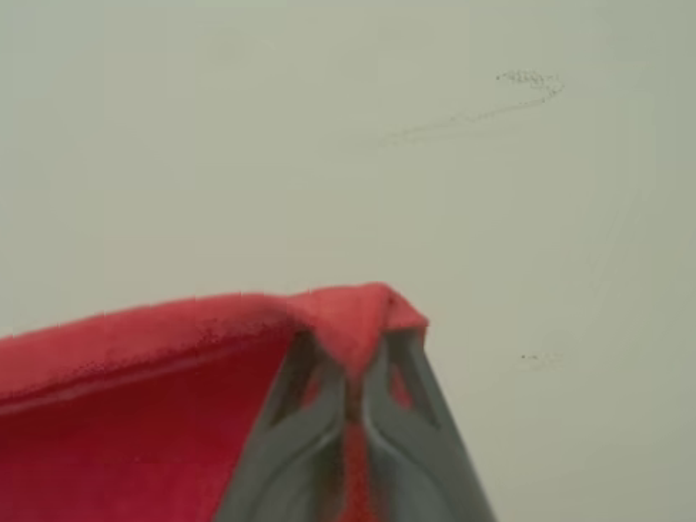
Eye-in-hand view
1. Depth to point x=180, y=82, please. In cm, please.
Maybe 35.8 cm.
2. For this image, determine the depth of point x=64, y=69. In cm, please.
36.5 cm from the camera.
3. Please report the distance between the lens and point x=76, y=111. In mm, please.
Its depth is about 366 mm.
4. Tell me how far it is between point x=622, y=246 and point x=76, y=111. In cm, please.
Roughly 28.3 cm in a straight line.
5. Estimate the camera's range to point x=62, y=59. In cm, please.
36.5 cm.
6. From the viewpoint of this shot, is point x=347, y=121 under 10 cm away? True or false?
False
